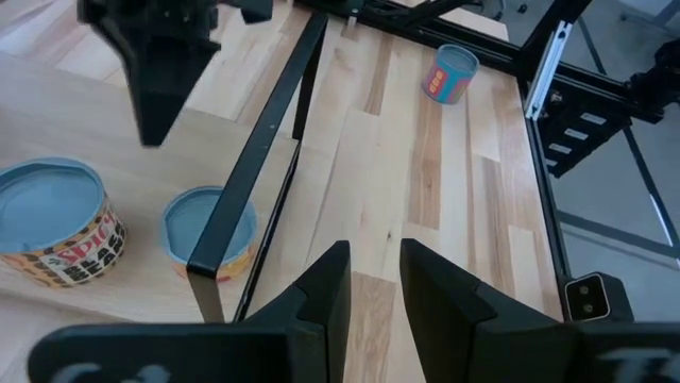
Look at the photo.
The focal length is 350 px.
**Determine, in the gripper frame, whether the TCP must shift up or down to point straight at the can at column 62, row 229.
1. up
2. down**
2.

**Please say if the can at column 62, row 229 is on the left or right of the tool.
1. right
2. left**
2.

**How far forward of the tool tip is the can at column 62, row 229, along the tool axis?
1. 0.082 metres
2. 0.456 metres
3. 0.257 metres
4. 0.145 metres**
1.

